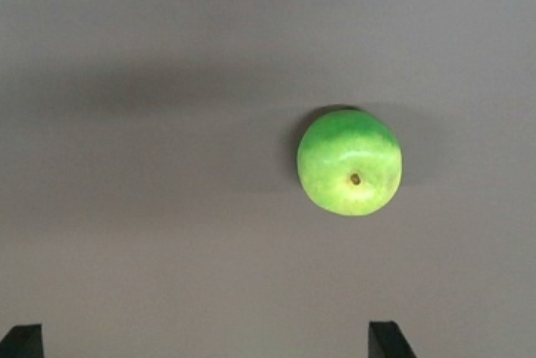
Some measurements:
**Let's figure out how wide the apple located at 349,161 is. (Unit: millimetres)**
Close to 80mm.

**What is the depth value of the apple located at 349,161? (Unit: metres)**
The camera is 0.412m from the apple located at 349,161.

